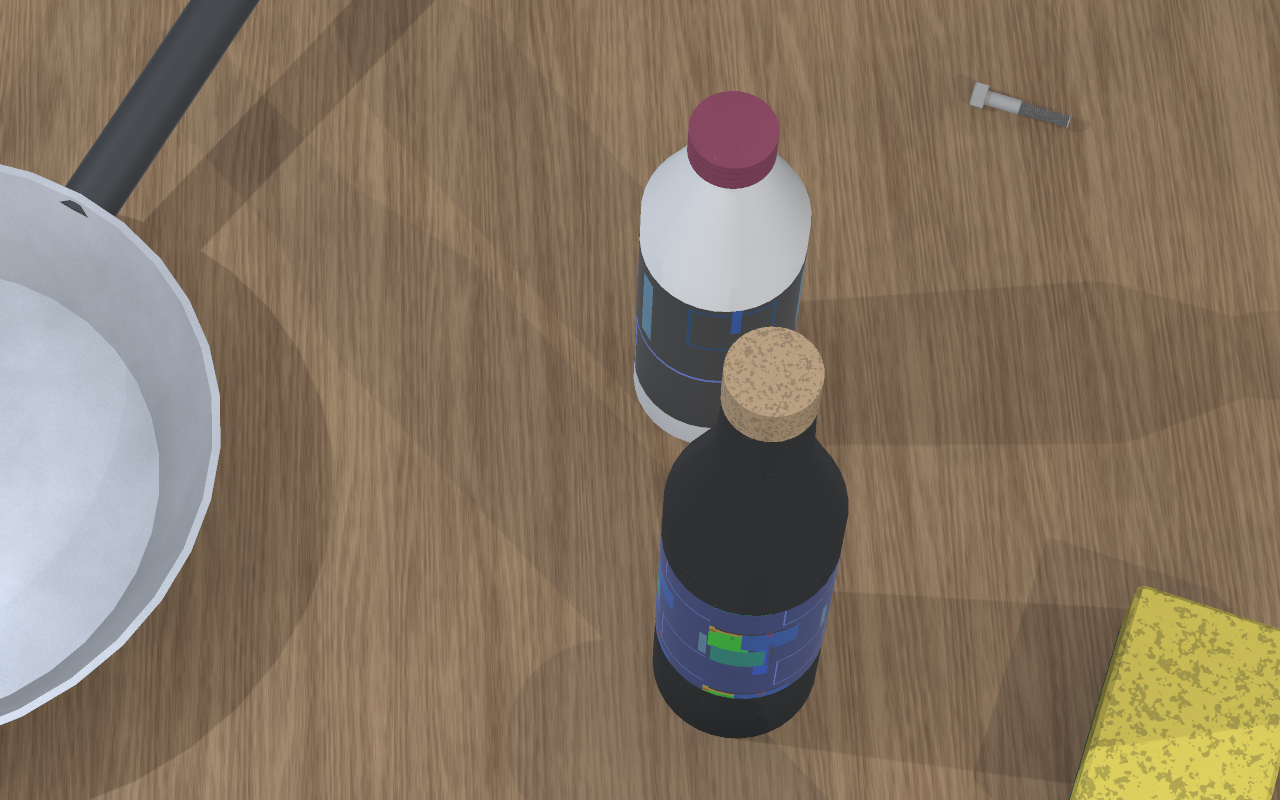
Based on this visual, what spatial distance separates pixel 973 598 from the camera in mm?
1101

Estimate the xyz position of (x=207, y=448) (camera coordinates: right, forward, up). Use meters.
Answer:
(-0.156, 1.075, -0.017)

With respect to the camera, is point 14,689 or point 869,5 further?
point 869,5

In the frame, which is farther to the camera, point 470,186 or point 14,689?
point 470,186

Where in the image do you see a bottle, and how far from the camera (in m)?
[750,546], 0.938 m

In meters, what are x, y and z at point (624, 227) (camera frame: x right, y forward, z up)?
(-0.006, 1.168, 0.068)

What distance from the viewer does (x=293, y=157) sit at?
1.179 meters

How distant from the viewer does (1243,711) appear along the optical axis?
1042mm

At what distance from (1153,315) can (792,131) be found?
0.526 feet

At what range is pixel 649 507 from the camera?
1.114 m

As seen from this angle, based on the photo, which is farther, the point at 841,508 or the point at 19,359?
the point at 19,359

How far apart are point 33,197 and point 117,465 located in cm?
10.7

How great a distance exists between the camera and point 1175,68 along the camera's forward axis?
3.960 ft

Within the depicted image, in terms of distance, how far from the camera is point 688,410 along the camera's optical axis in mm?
1103

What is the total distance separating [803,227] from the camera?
1.022m

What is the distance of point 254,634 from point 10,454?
11.8 centimetres

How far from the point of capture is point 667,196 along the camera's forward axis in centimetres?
101.1

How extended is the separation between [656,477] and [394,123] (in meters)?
0.186
